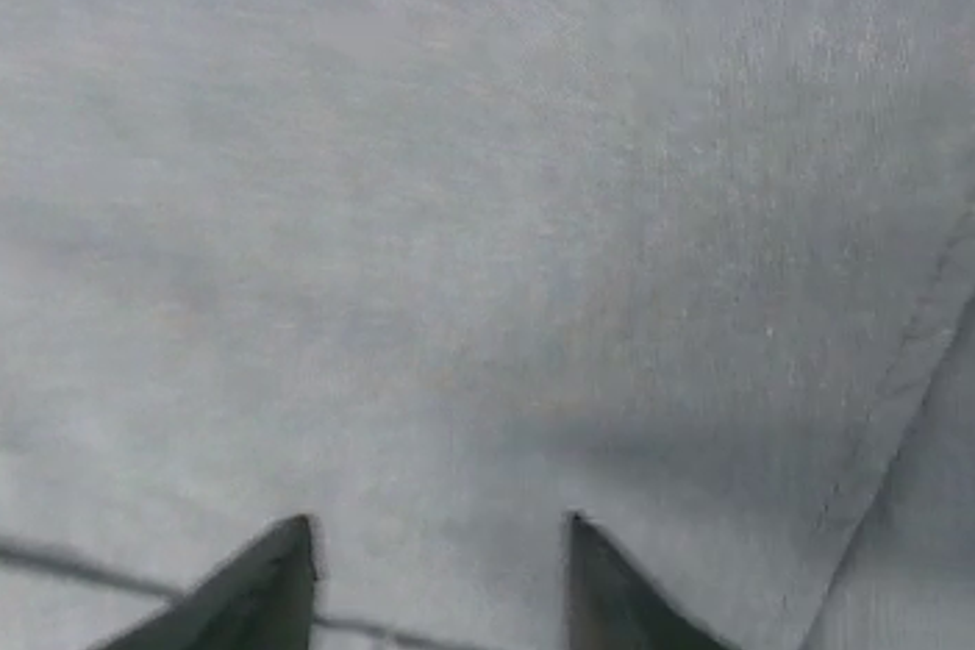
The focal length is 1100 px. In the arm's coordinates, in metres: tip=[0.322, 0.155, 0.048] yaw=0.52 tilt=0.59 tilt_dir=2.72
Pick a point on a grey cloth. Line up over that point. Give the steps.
Grey cloth: pixel (870, 262)
Spot straight below the gripper: (512, 457)
Gap right in the picture ≈ 0.050 m
Gap up in the picture ≈ 0.037 m
Picture right, in the arm's axes = (cos(yaw), sin(yaw)) = (cos(0.52), sin(0.52)) = (0.868, 0.497)
Picture up, in the arm's axes = (-sin(yaw), cos(yaw)) = (-0.497, 0.868)
Move = gap right × picture right + gap up × picture up = 0.050 × (0.868, 0.497) + 0.037 × (-0.497, 0.868) = (0.025, 0.057) m
New position = tip + move = (0.322, 0.155) + (0.025, 0.057) = (0.347, 0.212) m
Length of the move = √(0.025² + 0.057²) = 0.062 m
Lined up to begin with (within 0.02 m)? 0.062 ≥ 0.02, so no
